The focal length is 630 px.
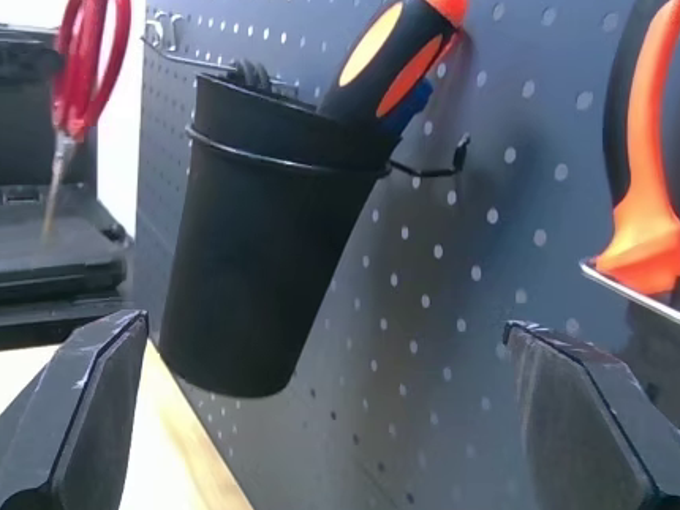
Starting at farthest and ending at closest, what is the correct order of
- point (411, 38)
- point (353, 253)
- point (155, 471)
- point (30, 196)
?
point (30, 196)
point (155, 471)
point (353, 253)
point (411, 38)

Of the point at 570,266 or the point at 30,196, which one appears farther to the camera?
the point at 30,196

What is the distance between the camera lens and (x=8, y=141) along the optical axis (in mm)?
1378

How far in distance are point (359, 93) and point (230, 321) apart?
0.10 metres

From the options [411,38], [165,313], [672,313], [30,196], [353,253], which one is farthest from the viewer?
[30,196]

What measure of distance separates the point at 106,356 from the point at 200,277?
0.473 ft

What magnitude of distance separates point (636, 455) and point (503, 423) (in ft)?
0.58

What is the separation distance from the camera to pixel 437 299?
0.28 metres

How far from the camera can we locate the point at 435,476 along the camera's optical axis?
290mm

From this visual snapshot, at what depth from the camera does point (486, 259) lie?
0.856 feet

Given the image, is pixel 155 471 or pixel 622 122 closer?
pixel 622 122

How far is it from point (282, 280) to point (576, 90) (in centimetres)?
12.2

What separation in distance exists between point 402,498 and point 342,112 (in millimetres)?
197

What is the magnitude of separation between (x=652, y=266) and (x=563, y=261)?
0.06 m

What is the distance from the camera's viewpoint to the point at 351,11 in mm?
330

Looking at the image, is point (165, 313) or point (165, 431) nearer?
point (165, 313)

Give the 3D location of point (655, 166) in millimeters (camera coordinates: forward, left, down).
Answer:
(173, -82, -23)

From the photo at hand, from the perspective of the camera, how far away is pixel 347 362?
349mm

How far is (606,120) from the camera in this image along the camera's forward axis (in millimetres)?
181

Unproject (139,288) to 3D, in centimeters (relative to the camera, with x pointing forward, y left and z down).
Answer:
(68.4, 22.5, 3.7)

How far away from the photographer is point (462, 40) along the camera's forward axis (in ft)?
0.88

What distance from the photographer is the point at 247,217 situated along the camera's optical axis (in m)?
0.23

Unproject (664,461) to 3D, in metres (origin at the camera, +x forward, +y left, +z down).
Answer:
(0.083, -0.042, 0.027)
